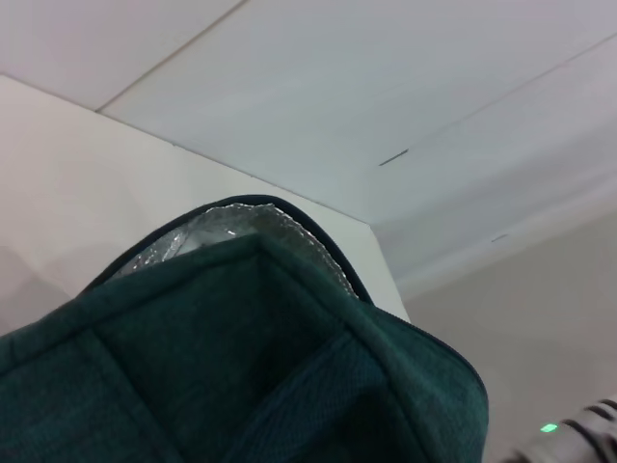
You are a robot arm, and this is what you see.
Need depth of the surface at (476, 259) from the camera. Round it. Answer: ~58in
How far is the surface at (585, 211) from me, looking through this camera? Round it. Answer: ~53in
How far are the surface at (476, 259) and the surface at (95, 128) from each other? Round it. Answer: ~46in
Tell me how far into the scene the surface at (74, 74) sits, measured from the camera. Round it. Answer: ~17in
